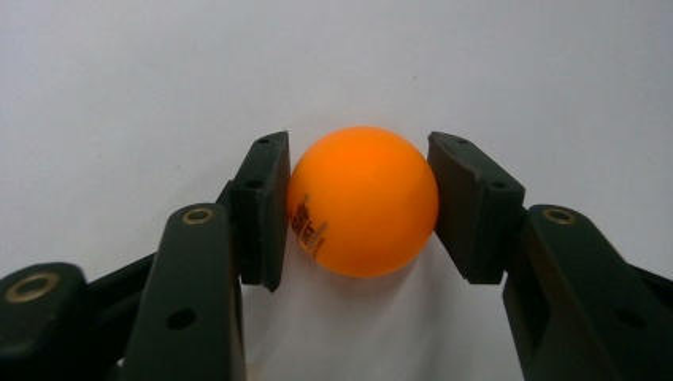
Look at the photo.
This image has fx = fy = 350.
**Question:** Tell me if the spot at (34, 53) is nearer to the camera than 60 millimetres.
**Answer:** no

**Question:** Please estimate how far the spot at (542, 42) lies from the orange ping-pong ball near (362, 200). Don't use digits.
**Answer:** one hundred thirty-one millimetres

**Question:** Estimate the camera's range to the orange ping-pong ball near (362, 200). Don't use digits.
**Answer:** seventy-seven millimetres

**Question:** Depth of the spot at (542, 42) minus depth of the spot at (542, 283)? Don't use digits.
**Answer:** eighty-six millimetres

